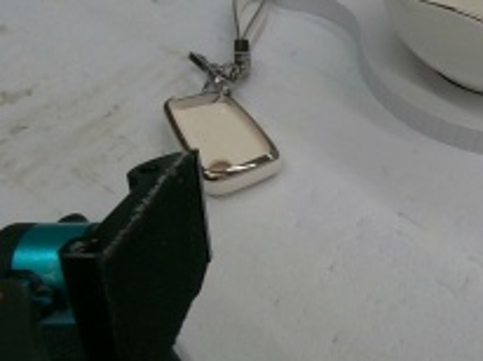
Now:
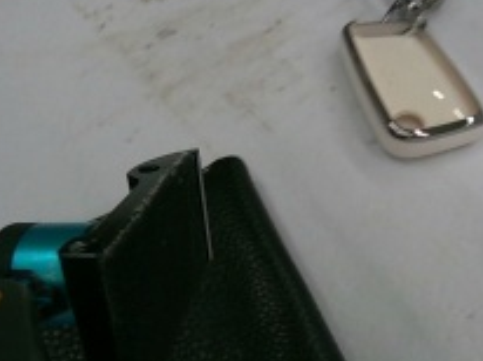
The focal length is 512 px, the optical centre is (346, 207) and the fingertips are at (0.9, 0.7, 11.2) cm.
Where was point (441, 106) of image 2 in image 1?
[246, 152]
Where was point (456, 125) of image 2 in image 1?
[256, 163]
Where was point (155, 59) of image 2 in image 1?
[10, 151]
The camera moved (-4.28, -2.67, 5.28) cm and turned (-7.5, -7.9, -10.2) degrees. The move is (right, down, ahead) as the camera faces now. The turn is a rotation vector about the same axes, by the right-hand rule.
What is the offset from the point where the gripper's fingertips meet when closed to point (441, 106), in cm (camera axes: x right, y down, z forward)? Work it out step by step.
In image 1: (246, 152)
Lens distortion: small
Corrected for the turn = (246, 152) rotated by (7.5, 7.9, 10.2) degrees = (333, 74)
Shift in x = 333 − 441 = -108 px
Pixels from centre = 333 − 346 = -13 px
Depth = (focal length × move right − pixels from centre × move ahead) ÷ shift = (512 × (-4.28) − (-13) × 5.28) ÷ (-108) = (-2191.36 − (-68.64)) ÷ (-108) = -2122.72 ÷ (-108) = 19.7 cm
Right of the camera = (x − centre x) × depth ÷ focal length = (441 − 346) × 19.7 ÷ 512 = 3.7 cm
Down from the camera = (y − centre y) × depth ÷ focal length = (106 − 207) × 19.7 ÷ 512 = -3.9 cm
From the fingertips = (right, down, depth) − fingertips = (3.7, -3.9, 19.7) − (0.9, 0.7, 11.2) = (2.8, -4.6, 8.5) cm
Between the fingers? no
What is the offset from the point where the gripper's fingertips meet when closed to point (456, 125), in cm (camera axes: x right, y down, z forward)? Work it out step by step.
In image 1: (256, 163)
Lens distortion: small
Corrected for the turn = (256, 163) rotated by (7.5, 7.9, 10.2) degrees = (341, 86)
Shift in x = 341 − 456 = -115 px
Pixels from centre = 341 − 346 = -5 px
Depth = (focal length × move right − pixels from centre × move ahead) ÷ shift = (512 × (-4.28) − (-5) × 5.28) ÷ (-115) = (-2191.36 − (-26.4)) ÷ (-115) = -2164.96 ÷ (-115) = 18.8 cm
Right of the camera = (x − centre x) × depth ÷ focal length = (456 − 346) × 18.8 ÷ 512 = 4.0 cm
Down from the camera = (y − centre y) × depth ÷ focal length = (125 − 207) × 18.8 ÷ 512 = -3.0 cm
From the fingertips = (right, down, depth) − fingertips = (4.0, -3.0, 18.8) − (0.9, 0.7, 11.2) = (3.1, -3.7, 7.6) cm
Between the fingers? no
